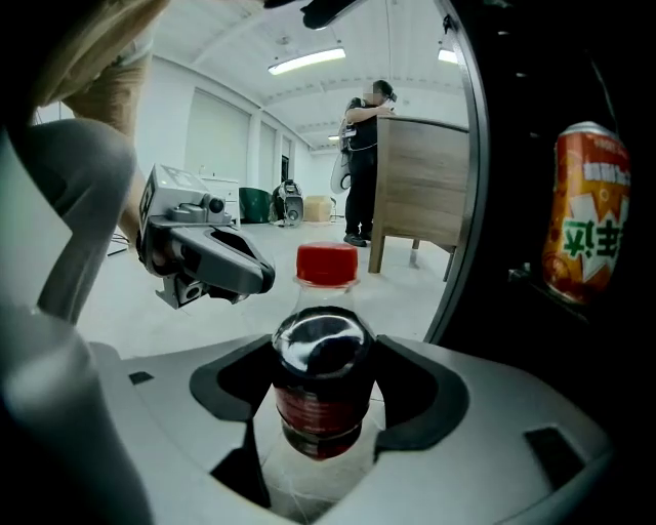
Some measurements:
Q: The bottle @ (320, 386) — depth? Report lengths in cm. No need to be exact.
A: Roughly 8 cm.
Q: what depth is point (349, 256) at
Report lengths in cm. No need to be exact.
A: 9 cm.
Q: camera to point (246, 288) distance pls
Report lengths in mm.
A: Maybe 96 mm.
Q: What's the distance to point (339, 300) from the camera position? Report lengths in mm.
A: Point (339, 300) sits about 94 mm away.
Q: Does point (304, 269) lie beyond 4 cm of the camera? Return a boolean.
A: true
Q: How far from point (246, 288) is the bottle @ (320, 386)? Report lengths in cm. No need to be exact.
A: Straight line: 8 cm.
